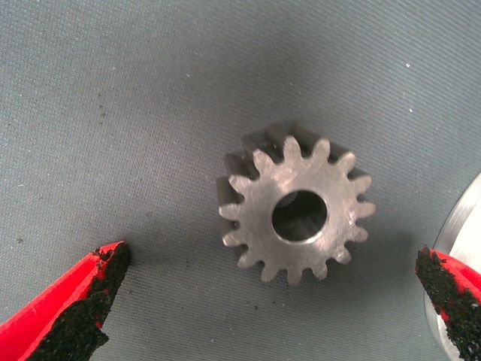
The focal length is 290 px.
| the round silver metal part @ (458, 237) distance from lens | 11.4 centimetres |
